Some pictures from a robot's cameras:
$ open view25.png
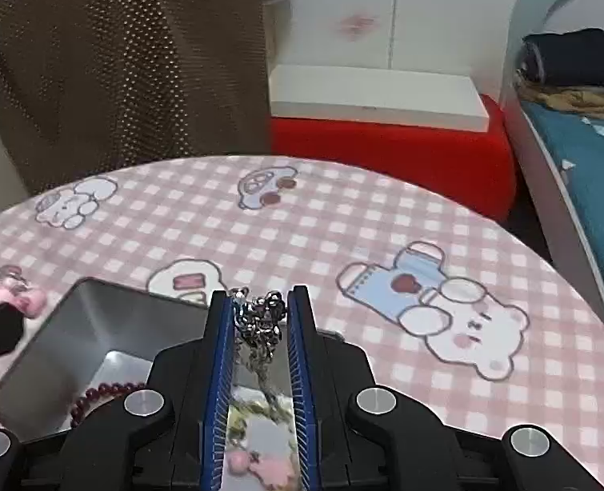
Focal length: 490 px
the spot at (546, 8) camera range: 1.26m
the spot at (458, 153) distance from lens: 1.27m
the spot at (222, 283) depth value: 0.35m
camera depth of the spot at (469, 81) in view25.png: 1.45m
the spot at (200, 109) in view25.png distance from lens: 0.90m
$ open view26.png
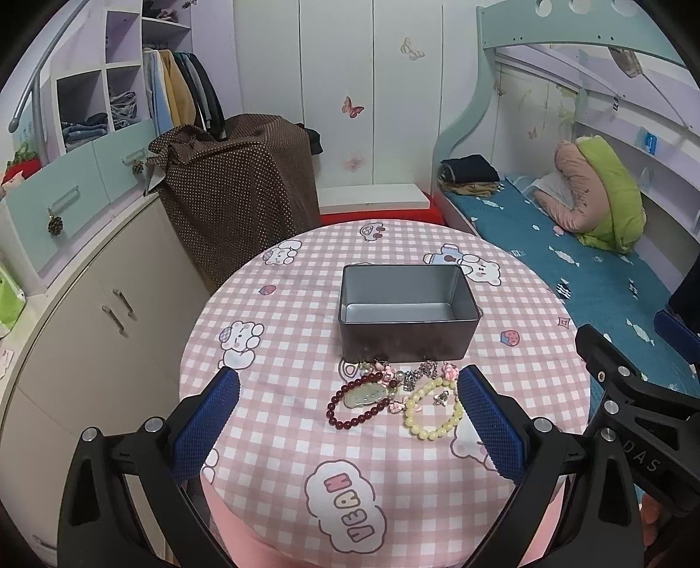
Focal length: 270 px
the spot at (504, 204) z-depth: 1.28m
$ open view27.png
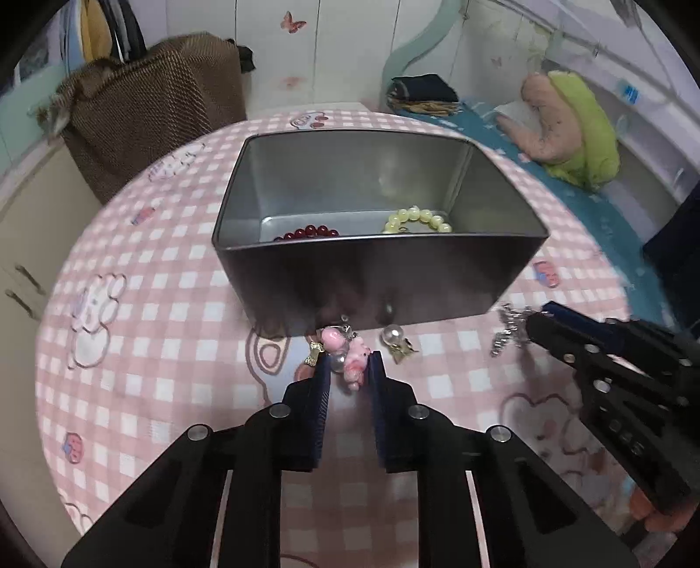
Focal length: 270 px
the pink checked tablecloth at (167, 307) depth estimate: 0.14m
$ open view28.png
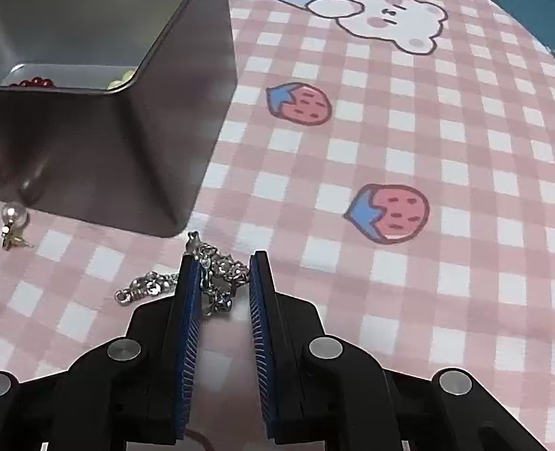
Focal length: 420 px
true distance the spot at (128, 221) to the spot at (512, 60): 0.22m
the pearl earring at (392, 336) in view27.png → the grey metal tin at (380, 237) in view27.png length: 0.07m
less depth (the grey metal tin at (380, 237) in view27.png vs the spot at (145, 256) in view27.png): the grey metal tin at (380, 237) in view27.png
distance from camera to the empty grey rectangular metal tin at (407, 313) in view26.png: 0.35m
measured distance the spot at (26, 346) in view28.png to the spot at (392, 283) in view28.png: 0.13m
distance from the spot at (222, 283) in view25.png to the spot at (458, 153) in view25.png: 1.08m
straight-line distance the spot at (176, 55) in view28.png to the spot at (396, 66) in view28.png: 0.13m
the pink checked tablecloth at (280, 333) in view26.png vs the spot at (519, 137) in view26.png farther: the spot at (519, 137) in view26.png
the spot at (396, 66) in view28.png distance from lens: 0.20m
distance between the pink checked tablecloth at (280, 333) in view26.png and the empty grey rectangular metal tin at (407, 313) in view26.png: 0.17m
